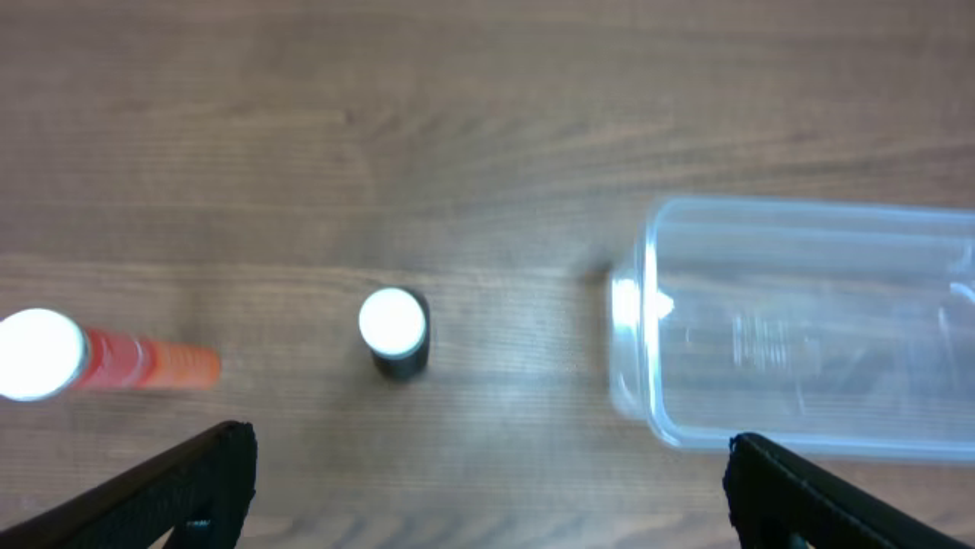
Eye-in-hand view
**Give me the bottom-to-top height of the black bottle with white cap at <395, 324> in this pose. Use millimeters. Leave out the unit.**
111

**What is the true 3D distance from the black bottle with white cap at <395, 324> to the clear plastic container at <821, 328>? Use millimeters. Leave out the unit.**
315

